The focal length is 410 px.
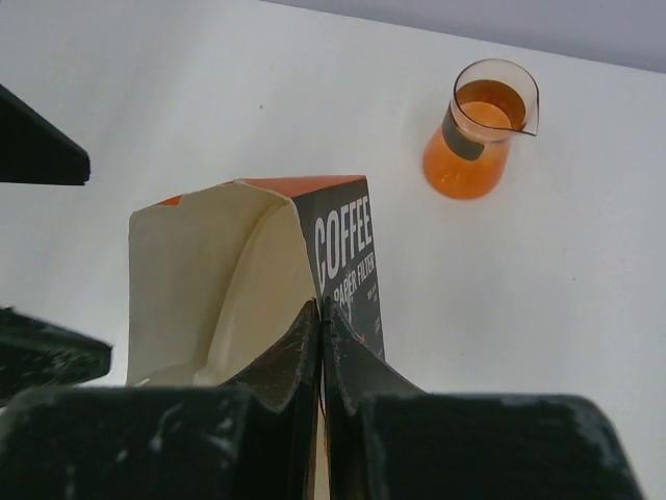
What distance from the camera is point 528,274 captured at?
16.77 inches

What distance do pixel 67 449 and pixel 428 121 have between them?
0.50m

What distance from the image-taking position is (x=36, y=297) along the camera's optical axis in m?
0.45

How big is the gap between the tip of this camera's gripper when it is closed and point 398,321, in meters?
0.28

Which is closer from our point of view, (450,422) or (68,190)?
(450,422)

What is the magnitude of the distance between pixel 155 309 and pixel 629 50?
0.60 meters

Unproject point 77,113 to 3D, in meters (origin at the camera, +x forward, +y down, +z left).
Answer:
(0.520, -0.181, 0.329)

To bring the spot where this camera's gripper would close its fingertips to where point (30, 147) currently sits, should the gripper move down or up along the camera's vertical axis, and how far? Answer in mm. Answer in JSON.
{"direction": "up", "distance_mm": 57}

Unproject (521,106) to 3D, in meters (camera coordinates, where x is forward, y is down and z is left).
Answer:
(0.361, -0.131, -0.169)

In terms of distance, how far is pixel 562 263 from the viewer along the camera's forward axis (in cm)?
42.7

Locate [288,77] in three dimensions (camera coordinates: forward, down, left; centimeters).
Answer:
(51.4, -22.2, 5.6)

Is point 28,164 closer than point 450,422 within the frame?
No

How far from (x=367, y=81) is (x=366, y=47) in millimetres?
53

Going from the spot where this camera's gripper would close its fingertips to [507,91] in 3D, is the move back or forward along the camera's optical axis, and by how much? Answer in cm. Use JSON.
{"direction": "forward", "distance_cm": 21.7}

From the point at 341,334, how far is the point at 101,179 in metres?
0.49

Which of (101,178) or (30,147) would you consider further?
(101,178)

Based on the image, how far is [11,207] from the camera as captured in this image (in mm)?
486

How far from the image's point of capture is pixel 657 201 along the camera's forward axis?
44.0 centimetres

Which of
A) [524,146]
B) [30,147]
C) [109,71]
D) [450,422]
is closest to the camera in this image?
[450,422]

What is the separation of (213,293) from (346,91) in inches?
15.98

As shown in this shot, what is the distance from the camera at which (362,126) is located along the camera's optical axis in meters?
0.49

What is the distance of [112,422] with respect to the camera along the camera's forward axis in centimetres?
3.2

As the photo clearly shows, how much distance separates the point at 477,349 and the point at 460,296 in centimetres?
5.5

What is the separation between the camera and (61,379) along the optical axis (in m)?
0.10

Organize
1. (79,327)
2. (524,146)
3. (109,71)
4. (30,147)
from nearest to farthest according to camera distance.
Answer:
(30,147)
(79,327)
(524,146)
(109,71)

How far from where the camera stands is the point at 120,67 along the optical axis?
536 mm

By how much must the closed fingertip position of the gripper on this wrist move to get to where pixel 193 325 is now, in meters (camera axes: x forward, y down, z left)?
(0.013, 0.009, 0.052)
